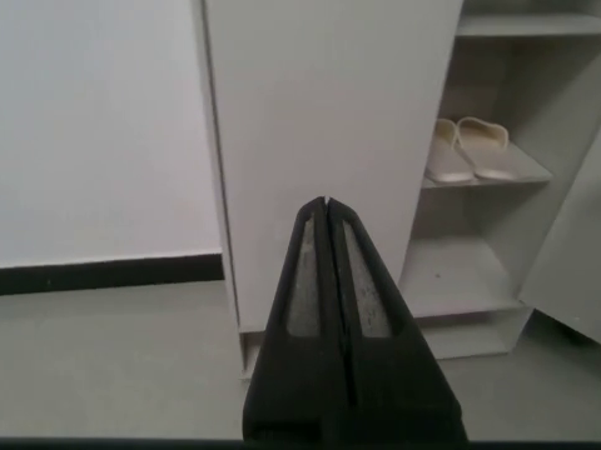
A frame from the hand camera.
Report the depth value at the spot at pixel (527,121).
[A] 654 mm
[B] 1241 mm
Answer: A
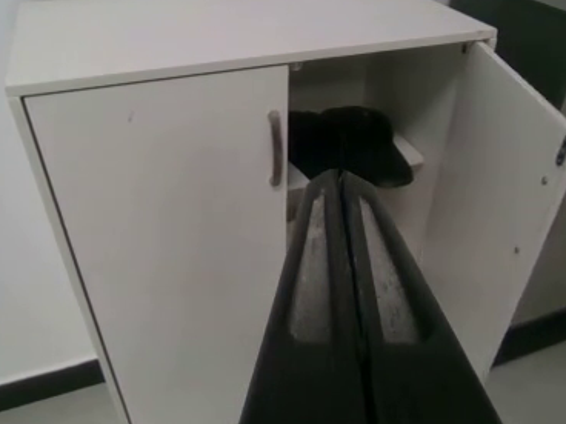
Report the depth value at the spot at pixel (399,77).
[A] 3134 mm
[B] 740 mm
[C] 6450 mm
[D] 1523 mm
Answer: B
